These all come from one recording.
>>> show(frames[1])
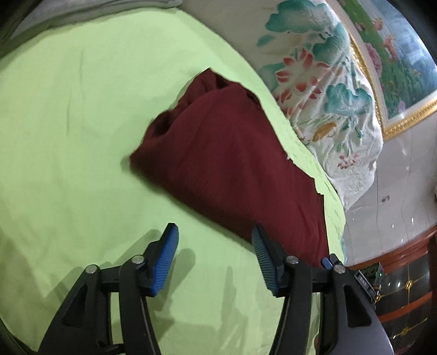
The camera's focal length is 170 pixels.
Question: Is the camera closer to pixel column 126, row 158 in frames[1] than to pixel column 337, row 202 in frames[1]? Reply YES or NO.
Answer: YES

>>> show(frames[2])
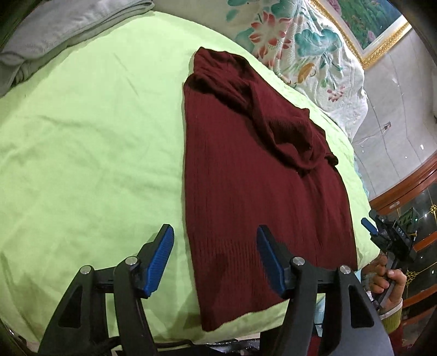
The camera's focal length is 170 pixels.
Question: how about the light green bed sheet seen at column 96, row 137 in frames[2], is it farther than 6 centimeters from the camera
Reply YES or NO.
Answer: YES

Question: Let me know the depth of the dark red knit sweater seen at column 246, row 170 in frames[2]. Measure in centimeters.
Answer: 20.9

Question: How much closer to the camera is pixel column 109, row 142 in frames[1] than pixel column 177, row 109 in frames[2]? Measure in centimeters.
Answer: 8.4

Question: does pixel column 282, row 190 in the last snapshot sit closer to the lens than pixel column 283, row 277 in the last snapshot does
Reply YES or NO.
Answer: NO

